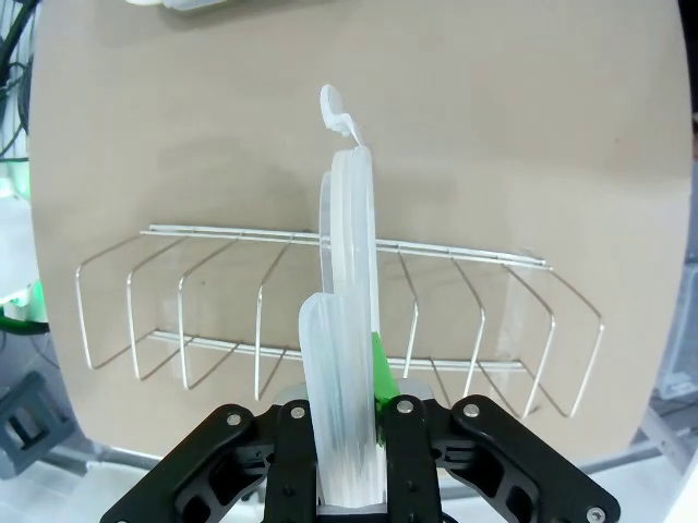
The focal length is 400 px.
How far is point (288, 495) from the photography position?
78mm

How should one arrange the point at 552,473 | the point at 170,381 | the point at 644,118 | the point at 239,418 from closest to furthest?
the point at 552,473, the point at 239,418, the point at 644,118, the point at 170,381

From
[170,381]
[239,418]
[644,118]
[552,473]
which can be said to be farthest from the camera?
[170,381]

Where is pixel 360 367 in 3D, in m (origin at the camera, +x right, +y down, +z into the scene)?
(0.003, 0.027, 0.108)

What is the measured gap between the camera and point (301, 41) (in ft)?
0.796

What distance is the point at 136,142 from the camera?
0.264m

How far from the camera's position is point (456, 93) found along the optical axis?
24.8 centimetres

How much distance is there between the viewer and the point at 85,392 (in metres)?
0.326

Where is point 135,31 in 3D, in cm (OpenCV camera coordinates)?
(-16.8, -19.0, 24.0)

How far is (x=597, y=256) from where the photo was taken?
0.273 meters

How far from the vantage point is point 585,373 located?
0.300 meters

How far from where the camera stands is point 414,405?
10.5 centimetres

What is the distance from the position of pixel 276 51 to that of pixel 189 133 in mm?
86

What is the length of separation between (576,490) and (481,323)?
0.225 meters

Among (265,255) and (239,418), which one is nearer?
(239,418)

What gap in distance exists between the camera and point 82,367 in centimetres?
31.9

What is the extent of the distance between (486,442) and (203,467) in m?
0.071

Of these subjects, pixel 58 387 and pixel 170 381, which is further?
pixel 58 387

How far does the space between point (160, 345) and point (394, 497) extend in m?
0.286

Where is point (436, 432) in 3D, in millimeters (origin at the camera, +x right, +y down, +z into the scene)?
(25, 45, 102)

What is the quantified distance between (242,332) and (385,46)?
23.6 centimetres

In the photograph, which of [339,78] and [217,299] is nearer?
[339,78]

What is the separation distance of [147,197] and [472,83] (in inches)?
9.99
